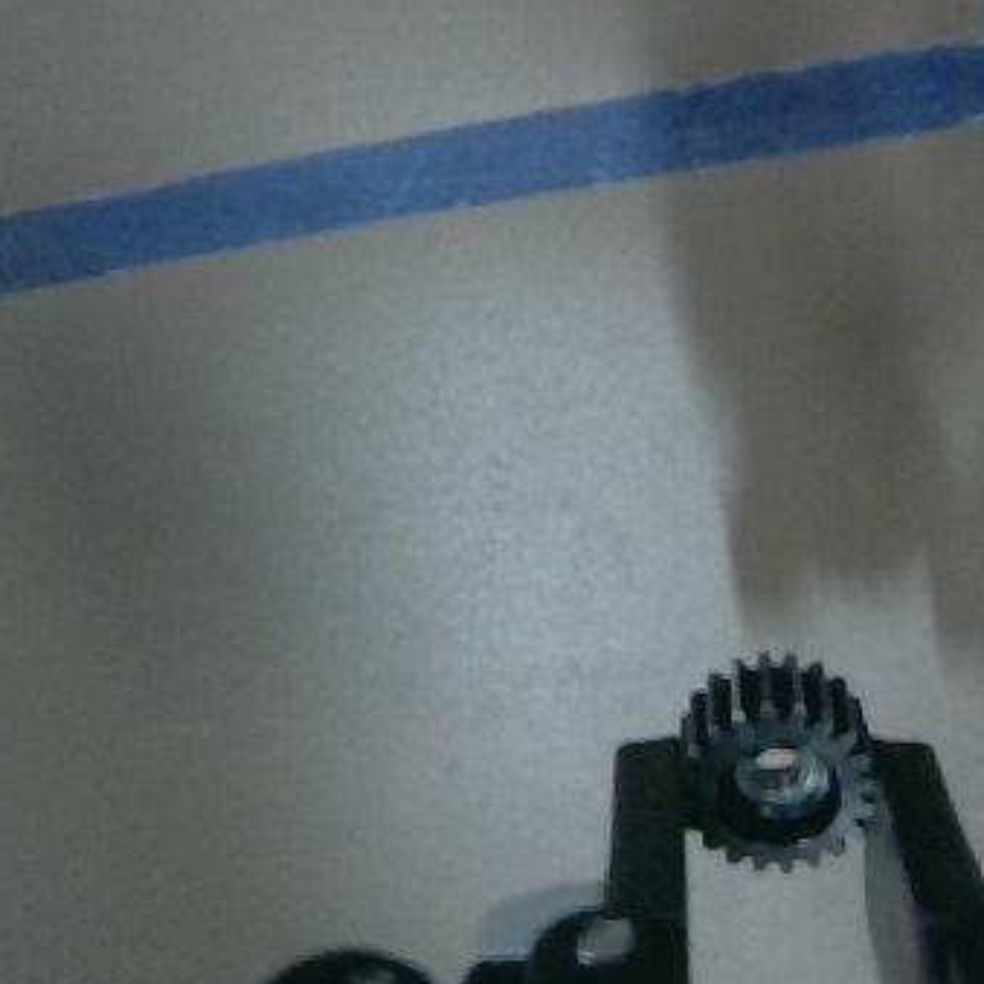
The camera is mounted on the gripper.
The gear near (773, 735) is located 1.3 cm from the end effector's fingertips.
